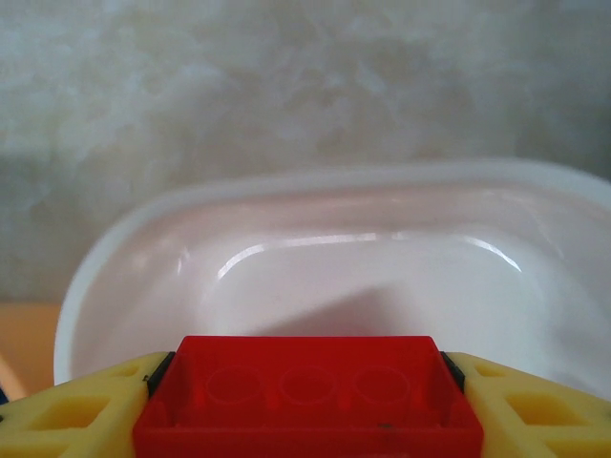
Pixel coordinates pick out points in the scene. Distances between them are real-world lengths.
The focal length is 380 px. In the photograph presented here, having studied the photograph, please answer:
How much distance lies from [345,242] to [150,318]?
7.8cm

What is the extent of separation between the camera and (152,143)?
0.558ft

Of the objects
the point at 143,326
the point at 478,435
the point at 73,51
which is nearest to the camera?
the point at 478,435

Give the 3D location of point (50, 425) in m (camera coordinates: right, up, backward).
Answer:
(-0.046, -0.035, -0.067)

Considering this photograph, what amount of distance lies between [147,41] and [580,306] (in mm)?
200

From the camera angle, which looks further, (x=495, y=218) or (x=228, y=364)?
(x=495, y=218)

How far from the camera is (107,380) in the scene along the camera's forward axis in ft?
0.248

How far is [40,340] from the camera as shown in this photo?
136 mm

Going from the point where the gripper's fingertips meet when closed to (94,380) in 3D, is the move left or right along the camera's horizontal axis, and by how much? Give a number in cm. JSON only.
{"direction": "left", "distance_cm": 4.4}

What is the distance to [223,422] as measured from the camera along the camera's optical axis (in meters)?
0.076

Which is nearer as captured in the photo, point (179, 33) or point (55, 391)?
point (55, 391)

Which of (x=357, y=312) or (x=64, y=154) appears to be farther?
(x=64, y=154)

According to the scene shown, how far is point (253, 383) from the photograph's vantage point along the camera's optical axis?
7.8 cm

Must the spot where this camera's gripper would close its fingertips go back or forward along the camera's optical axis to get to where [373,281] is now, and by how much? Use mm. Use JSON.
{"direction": "forward", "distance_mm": 56}

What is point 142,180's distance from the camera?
171mm

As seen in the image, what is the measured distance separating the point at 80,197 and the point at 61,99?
4.8cm

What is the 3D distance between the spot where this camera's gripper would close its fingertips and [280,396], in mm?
18

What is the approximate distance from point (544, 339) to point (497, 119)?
0.273 feet

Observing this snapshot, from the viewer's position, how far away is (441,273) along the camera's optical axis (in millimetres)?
144

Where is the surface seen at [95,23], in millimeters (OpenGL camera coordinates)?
(-99, 99, -175)

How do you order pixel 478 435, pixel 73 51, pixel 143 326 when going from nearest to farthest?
pixel 478 435 → pixel 143 326 → pixel 73 51

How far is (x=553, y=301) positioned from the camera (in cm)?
12.8

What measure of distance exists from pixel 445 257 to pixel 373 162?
46 millimetres

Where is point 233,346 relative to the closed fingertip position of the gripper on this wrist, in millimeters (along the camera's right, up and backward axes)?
(-17, 9, 7)

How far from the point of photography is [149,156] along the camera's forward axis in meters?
0.170

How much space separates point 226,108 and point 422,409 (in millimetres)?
138

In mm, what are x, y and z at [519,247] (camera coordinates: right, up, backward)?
(77, -5, -133)
